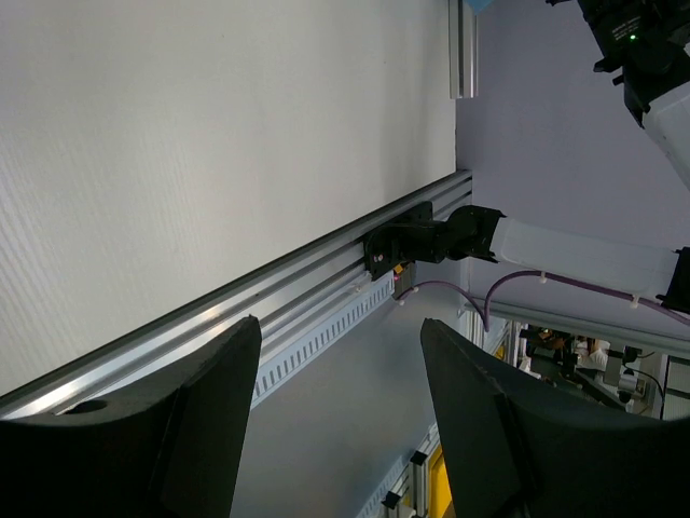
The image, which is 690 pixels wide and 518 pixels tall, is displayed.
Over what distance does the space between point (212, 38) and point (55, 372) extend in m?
0.273

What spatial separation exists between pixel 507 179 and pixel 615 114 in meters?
0.205

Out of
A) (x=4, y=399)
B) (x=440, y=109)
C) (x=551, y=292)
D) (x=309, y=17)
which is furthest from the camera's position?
(x=551, y=292)

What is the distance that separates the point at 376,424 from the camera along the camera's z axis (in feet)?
2.208

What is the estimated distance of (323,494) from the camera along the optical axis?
57.0 centimetres

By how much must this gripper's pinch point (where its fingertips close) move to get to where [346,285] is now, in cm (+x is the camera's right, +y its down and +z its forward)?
(0.2, 0.9, 38.7)

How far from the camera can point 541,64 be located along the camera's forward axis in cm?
70.9

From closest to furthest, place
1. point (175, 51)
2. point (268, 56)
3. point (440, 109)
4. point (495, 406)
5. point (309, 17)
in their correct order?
1. point (495, 406)
2. point (175, 51)
3. point (268, 56)
4. point (309, 17)
5. point (440, 109)

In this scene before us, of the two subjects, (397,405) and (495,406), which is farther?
(397,405)

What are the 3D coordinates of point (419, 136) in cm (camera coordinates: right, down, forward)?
(11.4, -19.6, 65.0)

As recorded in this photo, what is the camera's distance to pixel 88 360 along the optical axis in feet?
0.953

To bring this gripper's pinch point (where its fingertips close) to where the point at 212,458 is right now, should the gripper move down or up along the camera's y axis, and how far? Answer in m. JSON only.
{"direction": "down", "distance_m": 0.026}

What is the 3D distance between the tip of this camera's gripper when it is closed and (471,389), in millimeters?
63

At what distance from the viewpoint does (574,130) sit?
722mm

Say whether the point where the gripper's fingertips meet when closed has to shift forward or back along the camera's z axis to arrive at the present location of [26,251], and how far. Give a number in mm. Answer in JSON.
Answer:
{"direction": "forward", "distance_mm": 102}

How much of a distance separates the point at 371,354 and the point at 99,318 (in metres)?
0.402

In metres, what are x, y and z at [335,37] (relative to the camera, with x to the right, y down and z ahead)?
(-0.012, -0.246, 0.455)

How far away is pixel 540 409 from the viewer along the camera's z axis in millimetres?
65

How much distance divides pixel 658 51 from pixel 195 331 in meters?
0.566

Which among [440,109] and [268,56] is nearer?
[268,56]

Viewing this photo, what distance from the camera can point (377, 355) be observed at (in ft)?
2.090

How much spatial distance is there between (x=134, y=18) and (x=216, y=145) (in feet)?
0.335

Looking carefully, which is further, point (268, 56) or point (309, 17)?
point (309, 17)

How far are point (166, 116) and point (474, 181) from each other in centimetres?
68.2

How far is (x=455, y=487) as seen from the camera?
10.9 cm

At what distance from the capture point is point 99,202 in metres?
0.281

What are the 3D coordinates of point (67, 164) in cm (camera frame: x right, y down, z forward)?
(-17.6, -6.2, 26.2)
